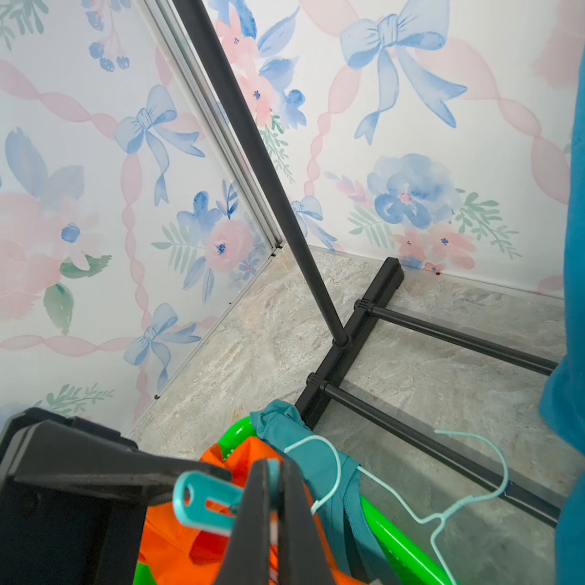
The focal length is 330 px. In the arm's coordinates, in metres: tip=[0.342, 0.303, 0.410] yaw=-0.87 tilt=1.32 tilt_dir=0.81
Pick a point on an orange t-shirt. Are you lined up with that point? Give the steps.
Orange t-shirt: pixel (184, 553)
Spot straight below the gripper: below the image
Offset right in the image ≈ -0.206 m
Offset up in the image ≈ 0.041 m
Image right, in the arm's axes = (cos(yaw), sin(yaw)) = (cos(-0.87), sin(-0.87)) = (0.645, -0.764)
Image up, in the arm's axes = (-sin(yaw), cos(yaw)) = (0.764, 0.645)
Move = offset right × image right + offset up × image up = -0.206 × (0.645, -0.764) + 0.041 × (0.764, 0.645) = (-0.102, 0.184) m
Target = tip + move = (0.342, 0.303) + (-0.102, 0.184) = (0.240, 0.487) m
Distance to move = √((-0.102)² + 0.184²) = 0.210 m
Lined up (within 0.02 m)? 0.210 ≥ 0.02, so no
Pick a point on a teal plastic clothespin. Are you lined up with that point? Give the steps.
Teal plastic clothespin: pixel (200, 486)
Spot straight below the gripper: below the image
Offset right in the image ≈ -0.023 m
Offset up in the image ≈ -0.001 m
Image right, in the arm's axes = (cos(yaw), sin(yaw)) = (cos(-0.87), sin(-0.87)) = (0.645, -0.764)
Image up, in the arm's axes = (-sin(yaw), cos(yaw)) = (0.764, 0.645)
Move = offset right × image right + offset up × image up = -0.023 × (0.645, -0.764) + (-0.001) × (0.764, 0.645) = (-0.016, 0.017) m
Target = tip + move = (0.342, 0.303) + (-0.016, 0.017) = (0.326, 0.320) m
Distance to move = √((-0.016)² + 0.017²) = 0.023 m
Lined up (within 0.02 m)? 0.023 ≥ 0.02, so no
